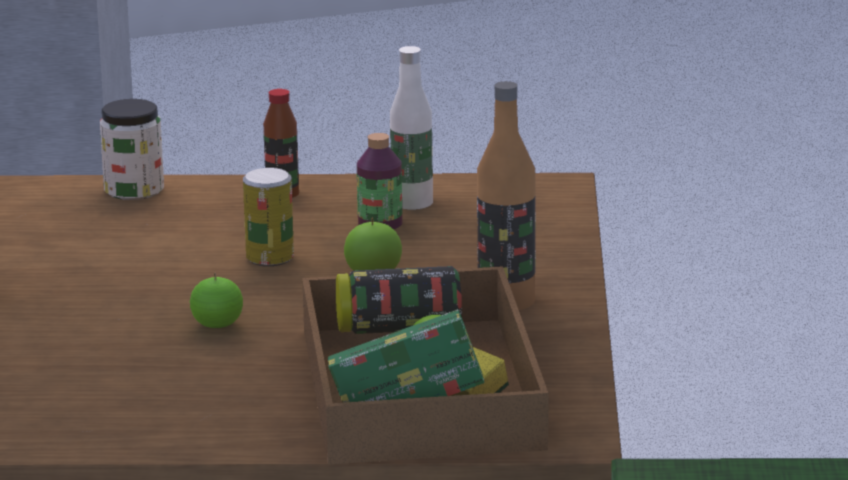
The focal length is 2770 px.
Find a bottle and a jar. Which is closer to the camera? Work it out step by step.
Bottle: pixel (281, 137), depth ≈ 397.4 cm
Jar: pixel (395, 297), depth ≈ 343.5 cm
Depths: 343.5 < 397.4
Answer: jar
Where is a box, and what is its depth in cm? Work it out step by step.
Position in the image: (409, 363)
Edges: (339, 394), (471, 346)
Size in pixels = sqrt((471 - 339)^2 + (394 - 346)^2) = 140 px
Actual size ≈ 16.4 cm
Depth = focal length * actual size / size in pixels = 2770 * 16.4 / 140 = 324.5 cm
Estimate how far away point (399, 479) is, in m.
3.24
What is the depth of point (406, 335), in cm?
323.6
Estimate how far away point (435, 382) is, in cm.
324.2
